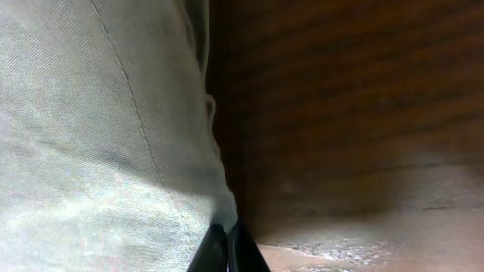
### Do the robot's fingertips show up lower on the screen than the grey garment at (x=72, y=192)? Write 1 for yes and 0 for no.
1

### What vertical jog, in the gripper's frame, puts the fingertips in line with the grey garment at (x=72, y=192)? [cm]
1.2 centimeters up

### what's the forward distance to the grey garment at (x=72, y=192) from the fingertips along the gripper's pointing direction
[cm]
1.0 centimeters

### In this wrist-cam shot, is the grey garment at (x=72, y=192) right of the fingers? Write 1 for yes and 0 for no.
0

